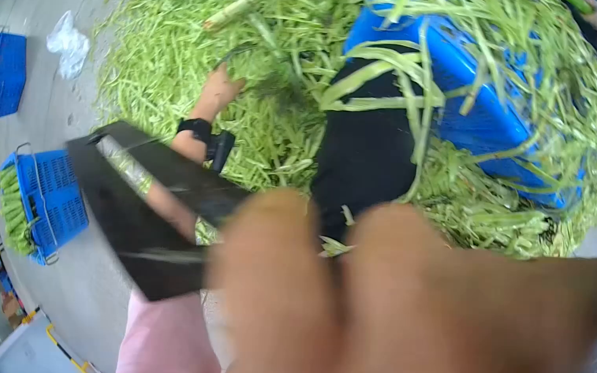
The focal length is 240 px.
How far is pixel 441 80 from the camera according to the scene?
0.274 meters

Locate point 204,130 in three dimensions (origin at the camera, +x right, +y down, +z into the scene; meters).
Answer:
(-0.137, -0.080, 0.327)

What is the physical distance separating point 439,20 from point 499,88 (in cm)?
12.2

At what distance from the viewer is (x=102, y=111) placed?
26.99 inches

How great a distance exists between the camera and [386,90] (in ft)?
0.728

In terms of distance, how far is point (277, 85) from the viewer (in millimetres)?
563

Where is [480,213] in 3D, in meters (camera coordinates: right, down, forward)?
(0.428, 0.069, 0.452)

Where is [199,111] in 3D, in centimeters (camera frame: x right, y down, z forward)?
(-15.1, -11.1, 33.2)

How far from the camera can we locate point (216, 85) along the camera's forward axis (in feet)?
1.207

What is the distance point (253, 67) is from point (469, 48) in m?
0.524

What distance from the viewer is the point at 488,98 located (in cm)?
24.2

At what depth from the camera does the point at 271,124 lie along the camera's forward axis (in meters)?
0.572

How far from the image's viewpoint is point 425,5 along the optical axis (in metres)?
0.206

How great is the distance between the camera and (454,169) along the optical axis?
1.597 ft
